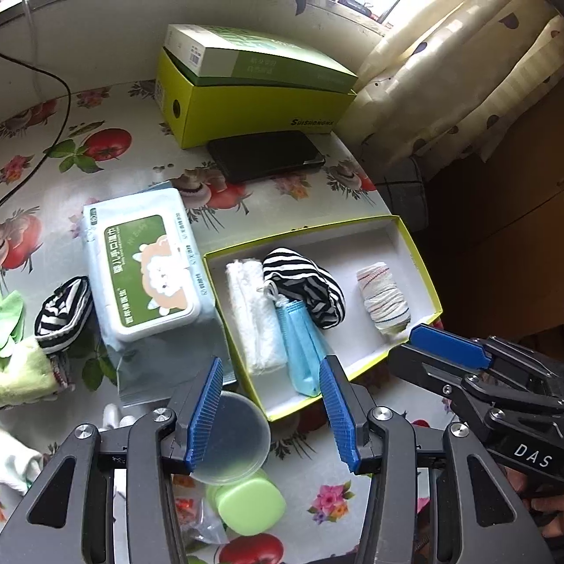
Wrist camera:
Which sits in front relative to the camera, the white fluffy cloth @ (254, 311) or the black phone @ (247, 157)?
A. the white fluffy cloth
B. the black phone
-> A.
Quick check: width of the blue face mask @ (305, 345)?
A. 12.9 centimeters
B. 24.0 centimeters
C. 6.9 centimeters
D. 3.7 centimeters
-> D.
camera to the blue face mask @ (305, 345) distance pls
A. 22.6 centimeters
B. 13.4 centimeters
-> A.
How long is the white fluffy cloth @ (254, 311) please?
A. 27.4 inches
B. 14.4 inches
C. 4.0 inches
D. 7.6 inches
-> C.
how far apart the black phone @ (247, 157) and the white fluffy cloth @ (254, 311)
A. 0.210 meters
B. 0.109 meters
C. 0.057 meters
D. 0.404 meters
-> A.
